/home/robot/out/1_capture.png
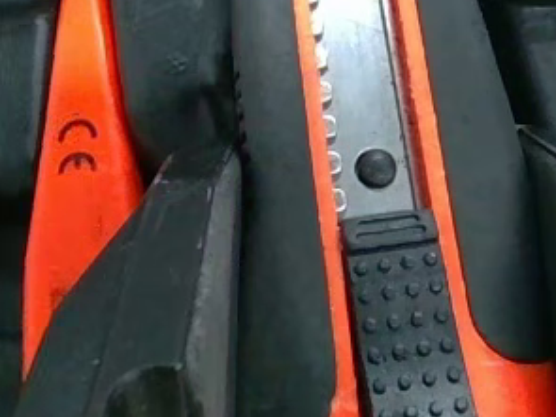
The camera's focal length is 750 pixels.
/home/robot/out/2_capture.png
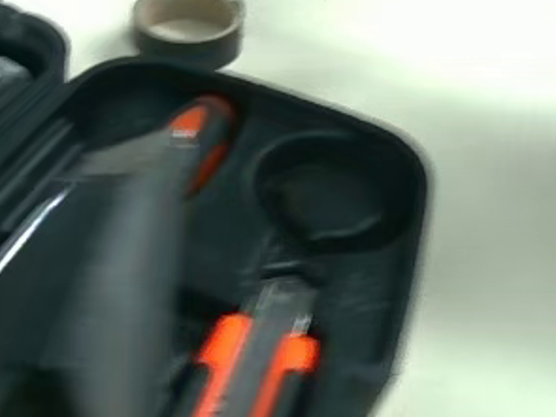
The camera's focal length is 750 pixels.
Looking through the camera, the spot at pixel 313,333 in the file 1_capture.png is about 9.0 centimetres away.
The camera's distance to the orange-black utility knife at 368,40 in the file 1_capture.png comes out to 10.2 centimetres.
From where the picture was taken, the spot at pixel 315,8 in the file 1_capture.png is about 10.2 centimetres away.
